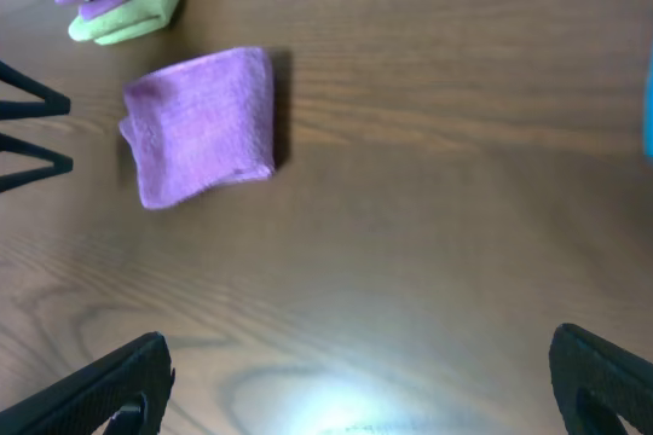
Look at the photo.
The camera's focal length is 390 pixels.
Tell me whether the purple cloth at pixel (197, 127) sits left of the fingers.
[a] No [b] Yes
b
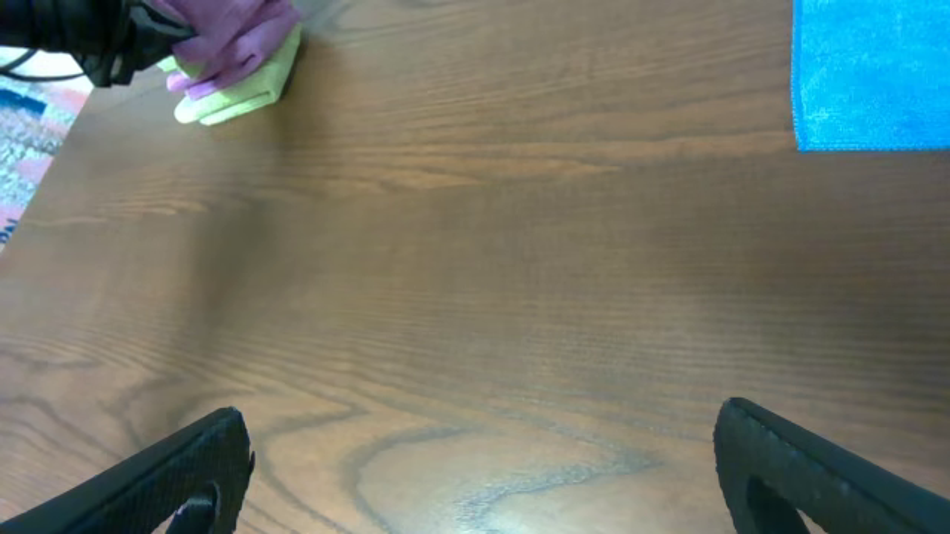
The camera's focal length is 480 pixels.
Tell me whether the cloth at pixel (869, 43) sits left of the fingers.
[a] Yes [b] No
b
